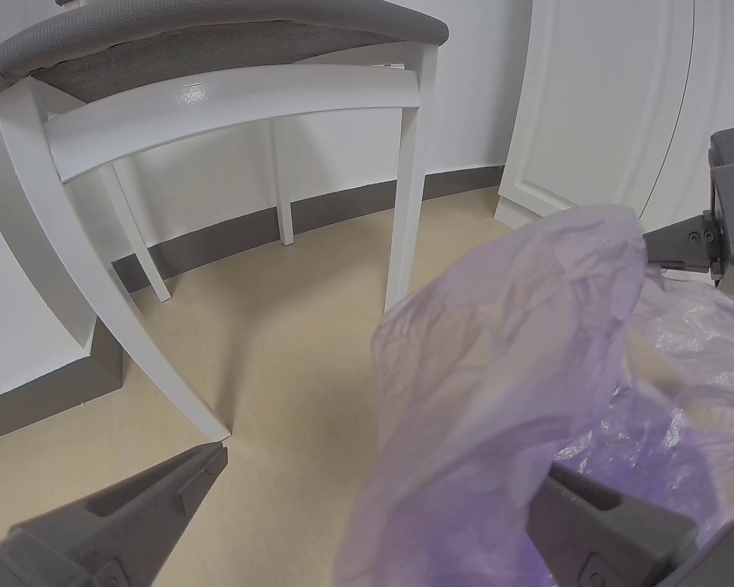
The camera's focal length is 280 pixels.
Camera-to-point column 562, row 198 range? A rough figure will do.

65 cm, roughly.

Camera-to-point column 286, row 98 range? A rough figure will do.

18 cm, roughly.

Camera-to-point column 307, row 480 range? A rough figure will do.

30 cm, roughly.

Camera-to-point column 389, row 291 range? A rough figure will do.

45 cm, roughly.

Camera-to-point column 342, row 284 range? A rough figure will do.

58 cm, roughly.

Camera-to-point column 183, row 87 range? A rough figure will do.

13 cm, roughly.

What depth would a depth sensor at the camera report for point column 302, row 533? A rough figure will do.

Somewhere near 25 cm.

